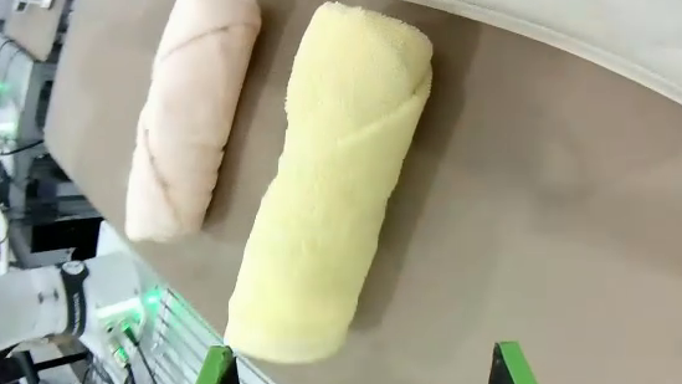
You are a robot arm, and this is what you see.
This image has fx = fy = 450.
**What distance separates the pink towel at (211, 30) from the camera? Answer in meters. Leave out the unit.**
0.292

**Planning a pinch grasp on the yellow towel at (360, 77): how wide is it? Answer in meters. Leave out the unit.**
0.064

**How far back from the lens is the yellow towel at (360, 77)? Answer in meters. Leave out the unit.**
0.223

